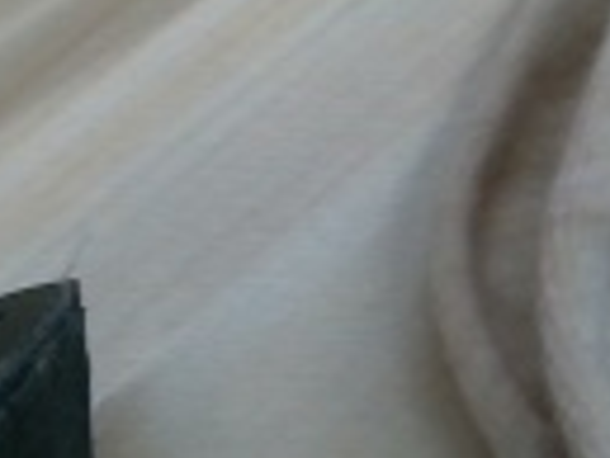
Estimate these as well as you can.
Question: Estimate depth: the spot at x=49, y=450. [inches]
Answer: 3 inches

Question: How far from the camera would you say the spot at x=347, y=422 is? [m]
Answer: 0.11 meters

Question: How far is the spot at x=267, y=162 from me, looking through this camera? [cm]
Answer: 12 centimeters

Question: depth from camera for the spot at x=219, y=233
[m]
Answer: 0.12 meters

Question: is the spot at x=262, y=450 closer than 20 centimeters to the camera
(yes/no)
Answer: Yes

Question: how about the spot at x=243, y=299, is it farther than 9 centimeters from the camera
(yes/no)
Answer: Yes

